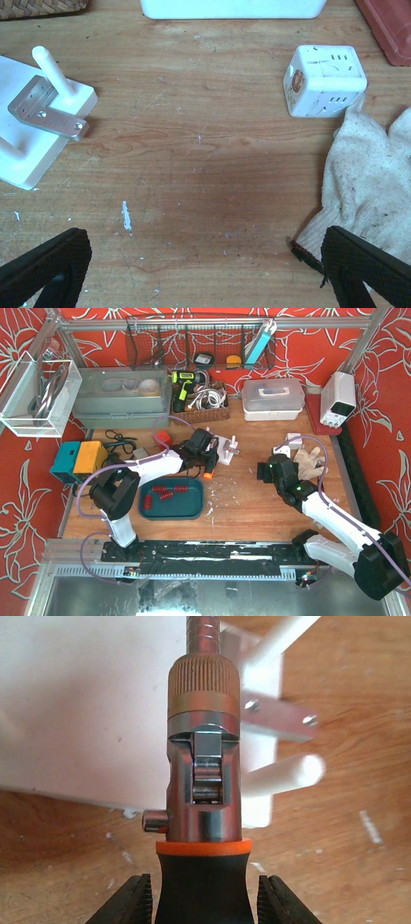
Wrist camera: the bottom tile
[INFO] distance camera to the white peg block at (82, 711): 150 mm
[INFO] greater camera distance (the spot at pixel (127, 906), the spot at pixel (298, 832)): the spot at pixel (298, 832)
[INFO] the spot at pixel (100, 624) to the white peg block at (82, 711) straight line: 50 mm
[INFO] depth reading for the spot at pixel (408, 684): 263 mm
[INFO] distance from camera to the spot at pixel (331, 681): 233 mm
